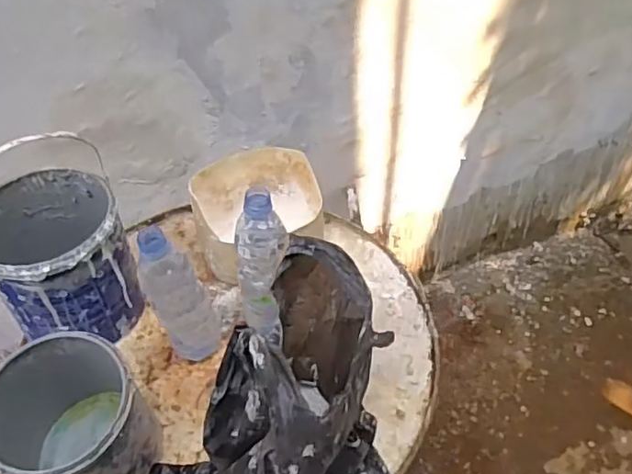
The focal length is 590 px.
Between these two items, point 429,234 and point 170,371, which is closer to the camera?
point 170,371

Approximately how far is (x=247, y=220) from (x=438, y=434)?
1.274 m

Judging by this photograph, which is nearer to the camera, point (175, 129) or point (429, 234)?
point (175, 129)

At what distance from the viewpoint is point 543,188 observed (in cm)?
202.7

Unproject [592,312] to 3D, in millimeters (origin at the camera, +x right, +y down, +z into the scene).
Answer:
(948, 260, 2026)

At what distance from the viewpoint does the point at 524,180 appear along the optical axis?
192.9cm

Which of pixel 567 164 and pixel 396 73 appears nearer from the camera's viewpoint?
pixel 396 73

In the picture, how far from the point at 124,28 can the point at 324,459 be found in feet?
2.878

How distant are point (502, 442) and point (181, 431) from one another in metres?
1.239

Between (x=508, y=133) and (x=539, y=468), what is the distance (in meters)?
0.954

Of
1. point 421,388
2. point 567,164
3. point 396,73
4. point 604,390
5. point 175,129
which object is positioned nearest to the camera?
point 421,388

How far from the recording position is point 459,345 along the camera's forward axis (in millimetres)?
1933

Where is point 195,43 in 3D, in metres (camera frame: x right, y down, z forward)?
(-0.234, -0.375, 1.143)

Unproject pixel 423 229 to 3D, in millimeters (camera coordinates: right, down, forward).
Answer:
(342, -25, 1871)

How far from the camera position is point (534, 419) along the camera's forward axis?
68.82 inches

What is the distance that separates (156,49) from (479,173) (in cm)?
106.3

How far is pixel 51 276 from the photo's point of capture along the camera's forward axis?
68.9 cm

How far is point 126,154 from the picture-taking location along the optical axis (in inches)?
49.54

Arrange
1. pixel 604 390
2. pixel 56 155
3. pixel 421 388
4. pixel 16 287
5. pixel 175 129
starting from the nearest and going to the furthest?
pixel 16 287 < pixel 421 388 < pixel 56 155 < pixel 175 129 < pixel 604 390

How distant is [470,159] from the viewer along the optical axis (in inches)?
68.66

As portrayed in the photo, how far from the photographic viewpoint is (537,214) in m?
2.123

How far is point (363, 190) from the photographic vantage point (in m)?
1.635

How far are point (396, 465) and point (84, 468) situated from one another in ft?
1.154
